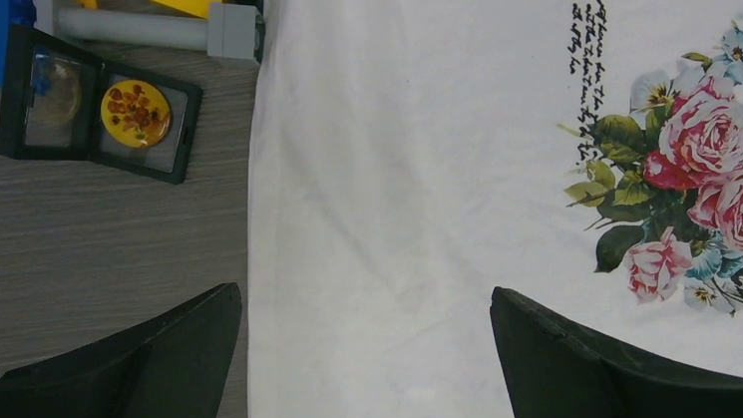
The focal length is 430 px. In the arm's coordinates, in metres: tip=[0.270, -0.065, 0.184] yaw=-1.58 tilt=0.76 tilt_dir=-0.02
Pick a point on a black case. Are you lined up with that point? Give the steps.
Black case: pixel (29, 42)
Going straight down, the gripper lands at: (363, 239)
Gap right in the image ~ -0.174 m
Gap up in the image ~ 0.111 m
Image right, in the arm's axes = (cos(yaw), sin(yaw)) = (cos(-1.58), sin(-1.58)) = (-0.009, -1.000)
Image up, in the arm's axes = (-sin(yaw), cos(yaw)) = (1.000, -0.009)
Move = gap right * image right + gap up * image up = -0.174 * (-0.009, -1.000) + 0.111 * (1.000, -0.009) = (0.113, 0.173) m
Target = tip + move = (0.270, -0.065) + (0.113, 0.173) = (0.383, 0.108) m
Distance to move = sqrt(0.113**2 + 0.173**2) = 0.207 m
Lined up (within 0.02 m)? 0.207 >= 0.02, so no
